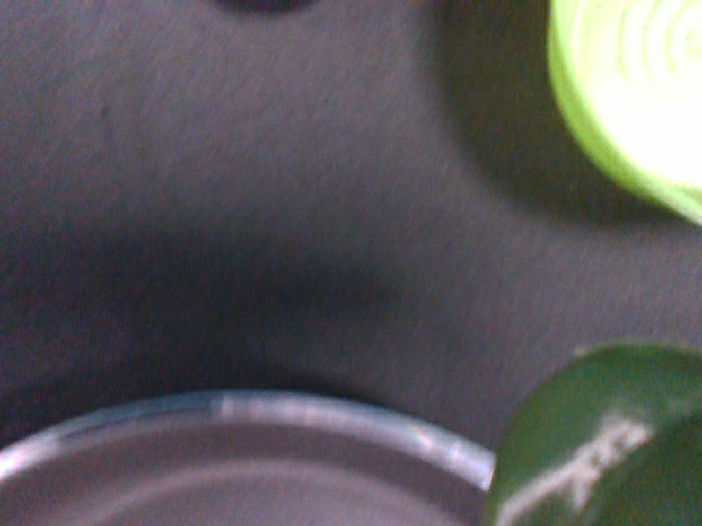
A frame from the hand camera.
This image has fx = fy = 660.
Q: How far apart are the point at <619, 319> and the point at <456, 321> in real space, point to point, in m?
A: About 0.047 m.
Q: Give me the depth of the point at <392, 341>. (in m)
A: Roughly 0.196 m.
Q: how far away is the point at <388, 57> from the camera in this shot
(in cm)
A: It's about 19.5 cm away.
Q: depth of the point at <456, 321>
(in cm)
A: It's roughly 19.6 cm from the lens.
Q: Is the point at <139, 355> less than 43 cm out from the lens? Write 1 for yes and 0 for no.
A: 1
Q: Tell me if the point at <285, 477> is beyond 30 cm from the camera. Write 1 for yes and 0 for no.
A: 0
